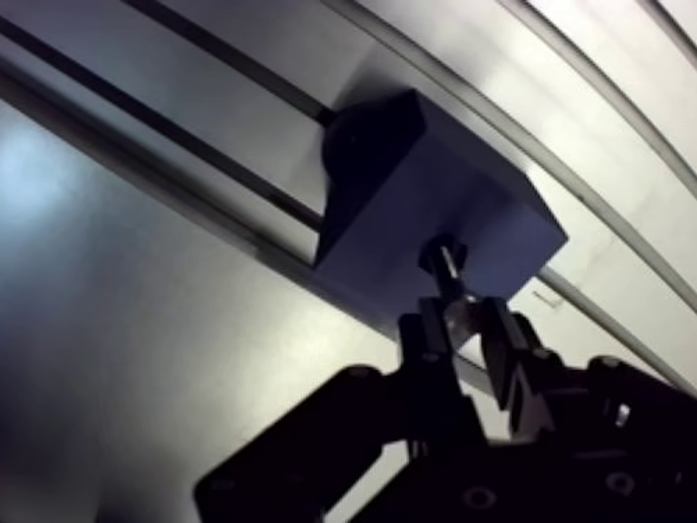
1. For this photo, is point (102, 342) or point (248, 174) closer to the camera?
point (248, 174)
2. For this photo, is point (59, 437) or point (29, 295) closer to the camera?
point (29, 295)
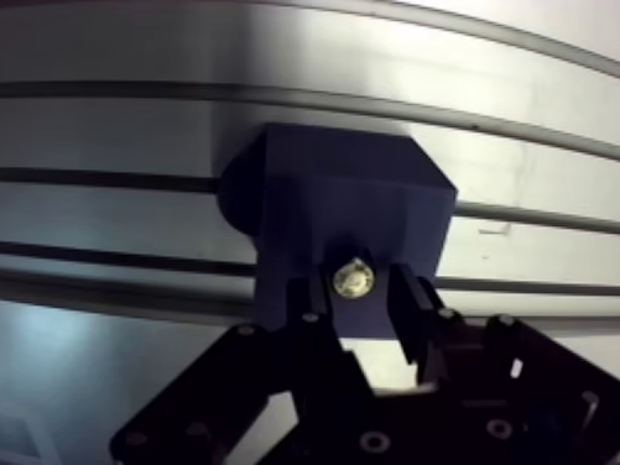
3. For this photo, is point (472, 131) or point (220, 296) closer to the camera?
point (472, 131)
